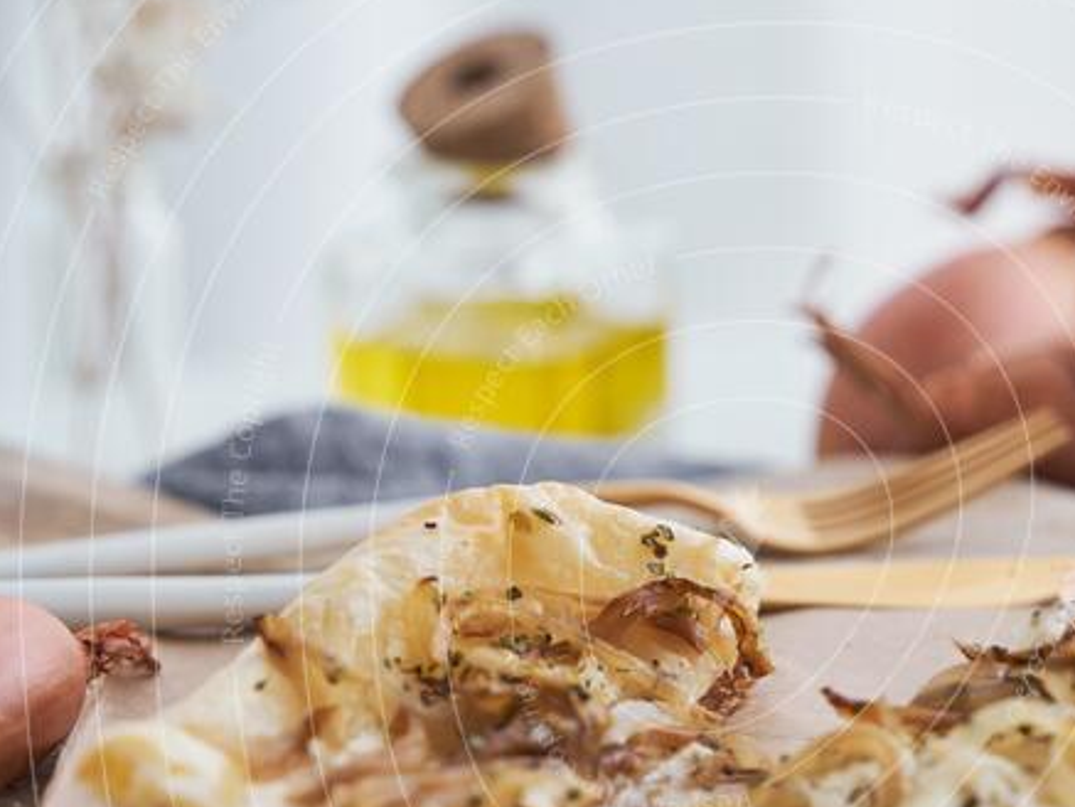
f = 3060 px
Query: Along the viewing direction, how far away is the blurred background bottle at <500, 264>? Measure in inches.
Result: Close to 31.1in.
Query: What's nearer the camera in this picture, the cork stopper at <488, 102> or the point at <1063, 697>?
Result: The point at <1063, 697>, I think.
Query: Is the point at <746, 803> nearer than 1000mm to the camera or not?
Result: Yes.
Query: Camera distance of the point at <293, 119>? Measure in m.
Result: About 1.017m from the camera.
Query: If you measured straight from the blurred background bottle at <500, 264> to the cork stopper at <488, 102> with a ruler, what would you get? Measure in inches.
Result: They're about 1.7in apart.
